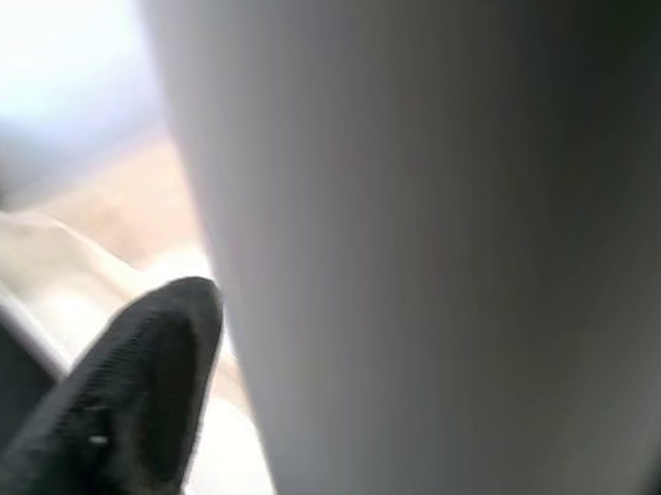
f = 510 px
Question: Tell me if the leg at (451, 234) is nearer to the camera than 1 in.
Answer: No.

Question: Range to the surface at (274, 42)?
Answer: 2.2 in.

Question: distance camera the surface at (341, 200)
Answer: 2.4 in.

Question: How far is it from the leg at (451, 234) over to the surface at (202, 378)?
Answer: 2.0 in.

Question: Depth reading at the surface at (412, 214)?
Answer: 2.1 in.

